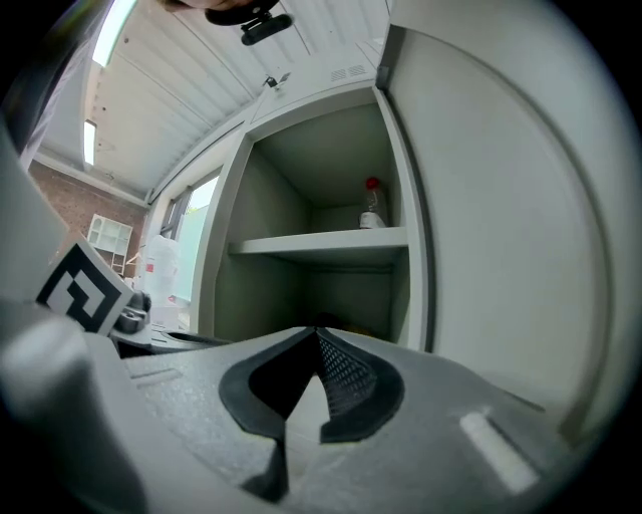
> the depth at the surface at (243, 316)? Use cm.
26.6 cm
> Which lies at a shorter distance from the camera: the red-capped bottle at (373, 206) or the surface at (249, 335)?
The surface at (249, 335)
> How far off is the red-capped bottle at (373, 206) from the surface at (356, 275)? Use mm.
231 mm
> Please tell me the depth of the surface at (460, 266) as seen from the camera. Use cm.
6.8 cm
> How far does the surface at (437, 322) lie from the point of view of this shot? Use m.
0.081 m
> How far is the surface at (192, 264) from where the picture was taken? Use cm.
154.4 cm
